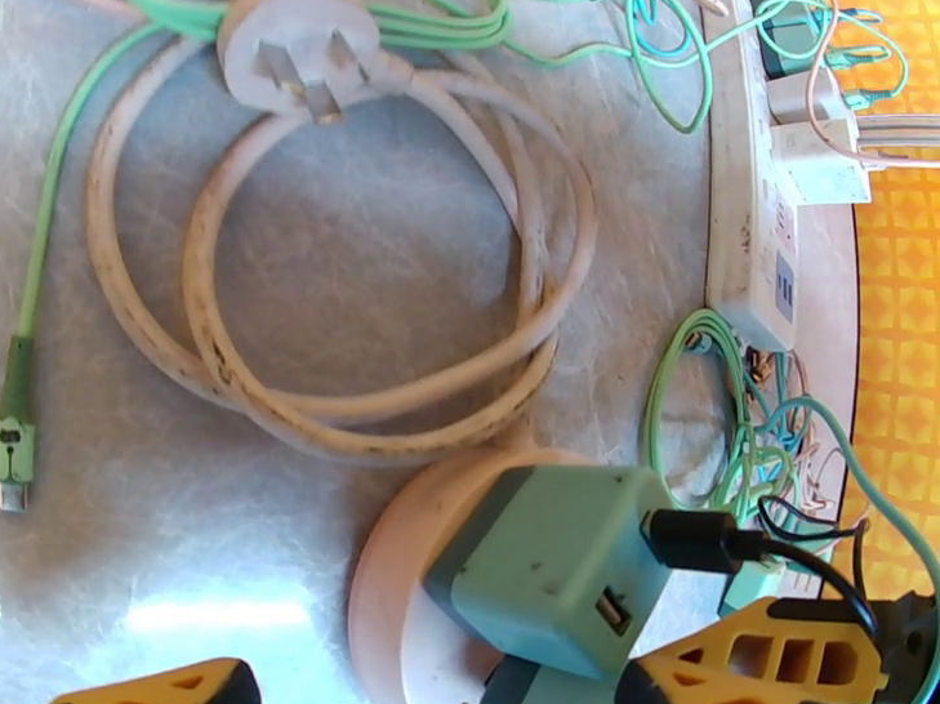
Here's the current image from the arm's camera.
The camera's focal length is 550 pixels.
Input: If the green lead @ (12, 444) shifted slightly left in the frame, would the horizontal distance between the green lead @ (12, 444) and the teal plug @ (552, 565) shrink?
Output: No.
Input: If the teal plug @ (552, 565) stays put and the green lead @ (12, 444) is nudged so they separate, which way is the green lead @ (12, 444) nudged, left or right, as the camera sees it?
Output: Left.
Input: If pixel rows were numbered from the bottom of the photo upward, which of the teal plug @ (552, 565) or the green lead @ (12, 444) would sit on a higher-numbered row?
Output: The green lead.
